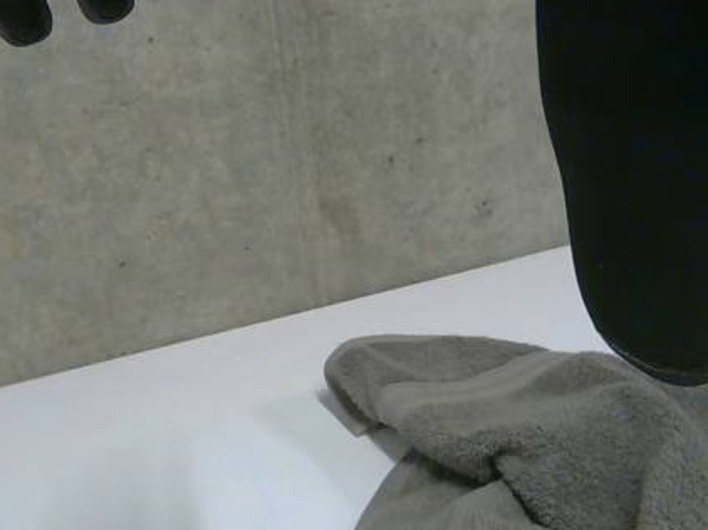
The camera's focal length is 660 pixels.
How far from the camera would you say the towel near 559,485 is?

38.2 cm

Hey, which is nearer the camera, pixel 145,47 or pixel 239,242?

Pixel 145,47

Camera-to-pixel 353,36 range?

68.0 cm

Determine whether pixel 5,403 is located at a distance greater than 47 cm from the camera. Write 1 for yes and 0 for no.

1

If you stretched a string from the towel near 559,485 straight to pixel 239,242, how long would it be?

42.7 cm

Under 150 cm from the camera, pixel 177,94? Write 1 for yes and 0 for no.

1

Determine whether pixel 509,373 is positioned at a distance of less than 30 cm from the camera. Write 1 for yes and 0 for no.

0

